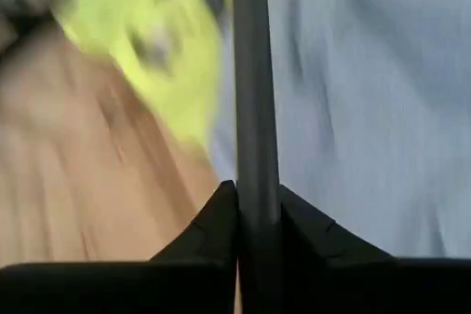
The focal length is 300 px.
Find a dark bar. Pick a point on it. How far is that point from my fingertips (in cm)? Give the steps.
Where the fingertips would meet: pixel (255, 197), depth ~ 10.9 cm
Dark bar: pixel (258, 184), depth ~ 8.3 cm
Forward = object depth - fingertip depth = 8.3 - 10.9 = -2.6 cm
Right of the fingertips ~ -0.2 cm
Down from the fingertips ~ -0.8 cm
Distance = sqrt(forward**2 + right**2 + down**2) = sqrt((-2.6)**2 + (-0.2)**2 + (-0.8)**2) = 2.7 cm
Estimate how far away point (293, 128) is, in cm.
20.9
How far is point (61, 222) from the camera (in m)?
0.352
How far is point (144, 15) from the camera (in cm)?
37.9
